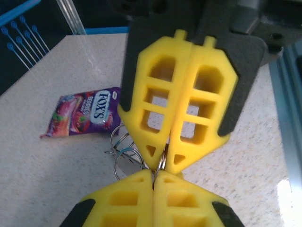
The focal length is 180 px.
[request] Is the purple candy packet seen at x=85, y=114 less than 0.4 metres away from the gripper tips or not? Return JSON.
[reply] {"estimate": true}
